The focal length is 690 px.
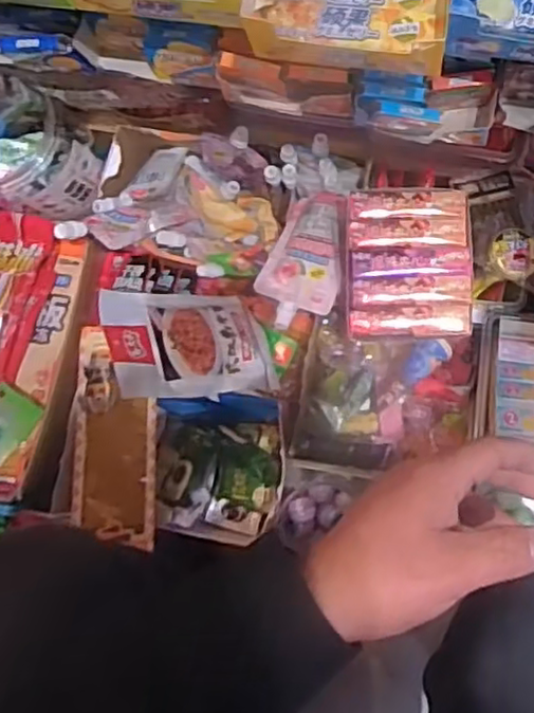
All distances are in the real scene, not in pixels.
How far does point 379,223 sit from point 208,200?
0.22 meters

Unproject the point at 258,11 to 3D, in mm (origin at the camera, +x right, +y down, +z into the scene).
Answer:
(-8, -227, 424)

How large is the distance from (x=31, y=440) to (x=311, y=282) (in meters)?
0.34

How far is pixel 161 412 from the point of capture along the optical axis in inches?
32.89

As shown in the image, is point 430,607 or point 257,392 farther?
point 257,392

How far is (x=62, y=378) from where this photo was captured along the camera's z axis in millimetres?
804

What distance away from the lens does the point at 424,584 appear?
0.34 meters

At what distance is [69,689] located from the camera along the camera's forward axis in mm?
388

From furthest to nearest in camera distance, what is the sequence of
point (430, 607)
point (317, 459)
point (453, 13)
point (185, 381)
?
point (317, 459)
point (185, 381)
point (453, 13)
point (430, 607)

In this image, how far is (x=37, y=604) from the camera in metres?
0.41

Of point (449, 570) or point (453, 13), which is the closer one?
point (449, 570)

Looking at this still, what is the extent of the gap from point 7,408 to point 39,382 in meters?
0.05

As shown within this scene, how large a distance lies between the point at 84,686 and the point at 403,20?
0.40m

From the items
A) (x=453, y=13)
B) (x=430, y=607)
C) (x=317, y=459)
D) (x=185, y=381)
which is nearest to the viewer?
(x=430, y=607)

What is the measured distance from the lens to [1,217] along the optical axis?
0.82 meters

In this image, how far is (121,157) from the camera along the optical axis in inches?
32.76

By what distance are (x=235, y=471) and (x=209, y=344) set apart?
141 millimetres

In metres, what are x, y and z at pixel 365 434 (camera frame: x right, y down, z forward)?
(0.121, 0.085, 0.854)

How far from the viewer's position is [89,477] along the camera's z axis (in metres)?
0.81

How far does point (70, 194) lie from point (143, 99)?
5.17 inches

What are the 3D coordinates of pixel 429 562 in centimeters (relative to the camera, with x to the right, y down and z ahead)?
(7.8, 9.2, 34.3)

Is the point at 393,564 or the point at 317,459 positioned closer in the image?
the point at 393,564

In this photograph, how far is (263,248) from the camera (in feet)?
2.65
